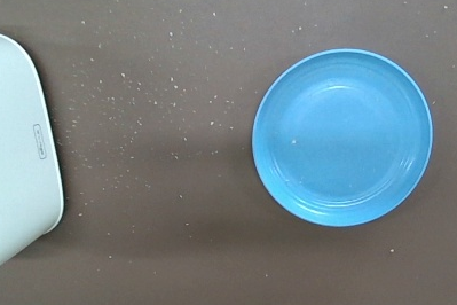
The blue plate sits 19.6 inches from the camera.
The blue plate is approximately 7.8 inches in width.
